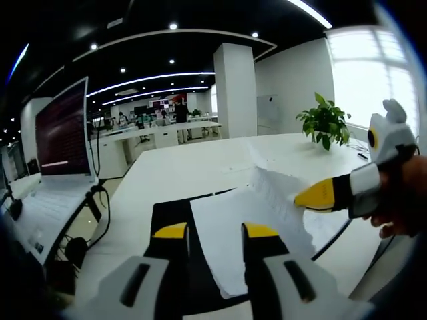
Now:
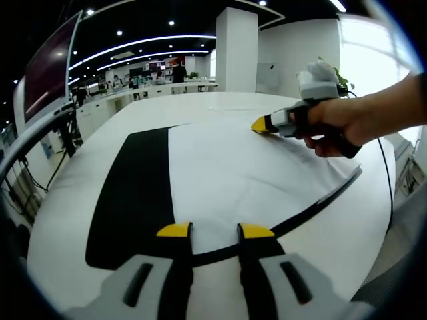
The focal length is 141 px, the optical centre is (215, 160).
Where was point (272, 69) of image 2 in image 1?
[271, 102]
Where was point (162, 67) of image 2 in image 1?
[165, 106]
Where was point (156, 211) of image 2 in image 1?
[200, 278]
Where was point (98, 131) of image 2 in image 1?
[118, 191]
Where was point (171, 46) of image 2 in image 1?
[172, 83]
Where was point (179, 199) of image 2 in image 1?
[215, 270]
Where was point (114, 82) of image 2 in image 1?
[119, 119]
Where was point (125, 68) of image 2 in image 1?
[130, 104]
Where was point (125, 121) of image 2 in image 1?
[143, 182]
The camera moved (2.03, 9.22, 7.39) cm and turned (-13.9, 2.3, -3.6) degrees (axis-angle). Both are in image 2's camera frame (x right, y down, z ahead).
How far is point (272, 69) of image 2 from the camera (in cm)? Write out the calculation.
In image 1: (271, 102)
Lens distortion: too large to triangulate
Depth by eye ≈ 258.7 cm
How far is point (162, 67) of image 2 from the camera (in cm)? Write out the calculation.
In image 1: (165, 106)
Lens distortion: too large to triangulate
Depth by eye ≈ 385.5 cm
